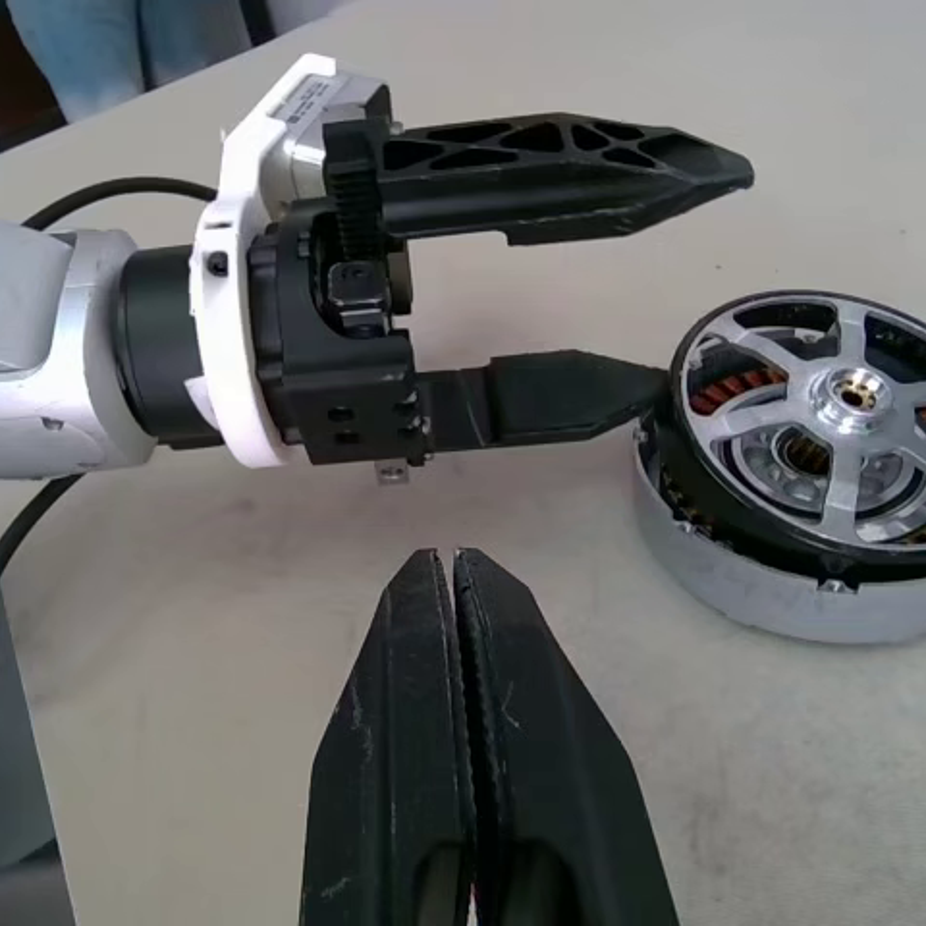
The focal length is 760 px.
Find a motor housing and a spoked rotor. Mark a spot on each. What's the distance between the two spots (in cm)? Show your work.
Motor housing: pixel (761, 575), depth ≈ 17.6 cm
Spoked rotor: pixel (842, 404), depth ≈ 18.4 cm
Offset in the image plane ≈ 4.7 cm
Depth offset = 18.4 - 17.6 = 0.8 cm
Distance = sqrt(offset in the image plane^2 + depth offset^2) = sqrt(4.7^2 + 0.8^2) = 4.8 cm
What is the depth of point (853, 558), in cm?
16.6
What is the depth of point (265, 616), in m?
0.238
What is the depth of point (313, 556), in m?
0.249
